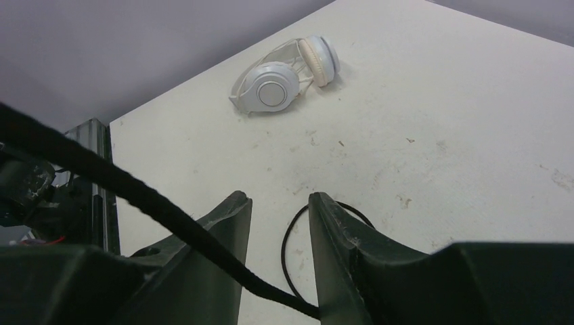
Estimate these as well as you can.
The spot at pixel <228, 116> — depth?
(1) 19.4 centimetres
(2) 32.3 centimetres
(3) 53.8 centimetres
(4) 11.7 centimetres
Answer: (3)
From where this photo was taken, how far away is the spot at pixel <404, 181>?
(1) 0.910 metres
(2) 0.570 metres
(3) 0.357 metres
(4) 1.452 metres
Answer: (3)
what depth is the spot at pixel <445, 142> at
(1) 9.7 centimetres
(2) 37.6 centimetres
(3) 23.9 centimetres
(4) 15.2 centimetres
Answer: (2)
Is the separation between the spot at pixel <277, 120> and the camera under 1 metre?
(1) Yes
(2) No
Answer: (1)
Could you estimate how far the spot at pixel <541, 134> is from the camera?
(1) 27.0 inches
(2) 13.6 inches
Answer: (2)
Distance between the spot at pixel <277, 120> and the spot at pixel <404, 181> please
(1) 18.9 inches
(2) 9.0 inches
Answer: (2)
